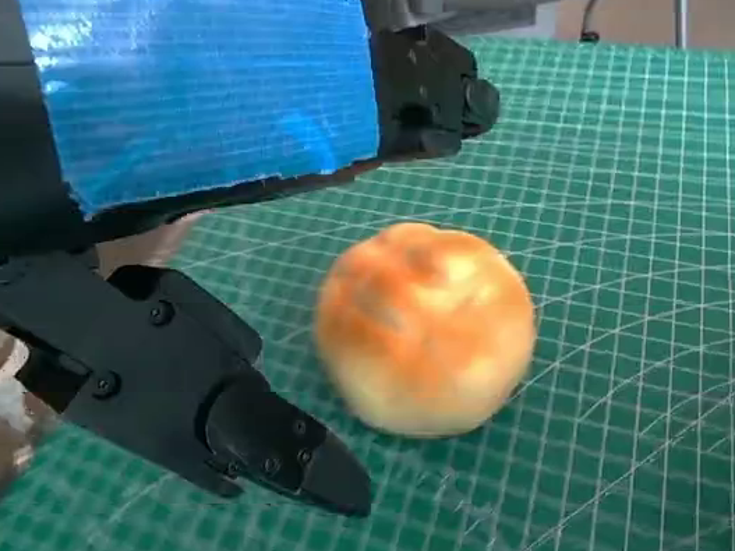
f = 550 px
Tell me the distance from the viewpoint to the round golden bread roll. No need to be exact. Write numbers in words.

seventeen centimetres

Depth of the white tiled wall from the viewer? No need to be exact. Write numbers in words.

white tiled wall not found

